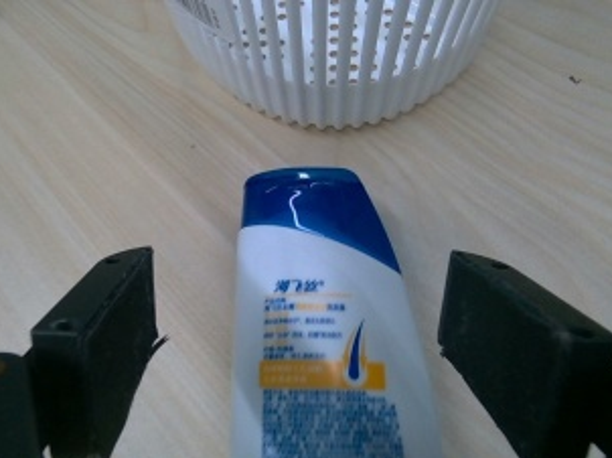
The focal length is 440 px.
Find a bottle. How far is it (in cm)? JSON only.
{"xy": [335, 416], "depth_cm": 11.4}
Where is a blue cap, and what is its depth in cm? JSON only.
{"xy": [311, 199], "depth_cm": 14.1}
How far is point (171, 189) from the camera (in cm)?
19.0
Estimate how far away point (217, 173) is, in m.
0.19
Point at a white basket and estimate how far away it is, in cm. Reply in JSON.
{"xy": [331, 63], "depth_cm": 15.1}
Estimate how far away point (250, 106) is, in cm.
20.0
